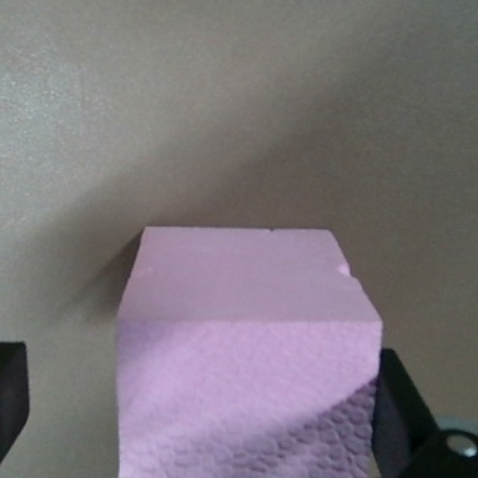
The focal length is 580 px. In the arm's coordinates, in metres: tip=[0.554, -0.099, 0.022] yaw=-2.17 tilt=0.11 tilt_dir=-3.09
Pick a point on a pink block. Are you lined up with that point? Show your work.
Pink block: pixel (250, 367)
Where the gripper would land: (196, 377)
Gap right in the picture ≈ 0.012 m
Gap up in the picture ≈ 0.021 m
Picture right, in the arm's axes = (cos(yaw), sin(yaw)) = (cos(-2.17), sin(-2.17)) = (-0.564, -0.826)
Picture up, in the arm's axes = (-sin(yaw), cos(yaw)) = (0.826, -0.564)
Move = gap right × picture right + gap up × picture up = 0.012 × (-0.564, -0.826) + 0.021 × (0.826, -0.564) = (0.011, -0.022) m
Goal = tip + move = (0.554, -0.099) + (0.011, -0.022) = (0.565, -0.121) m
Length of the move = √(0.011² + (-0.022)²) = 0.025 m
Lined up (within 0.02 m)? 0.025 ≥ 0.02, so no
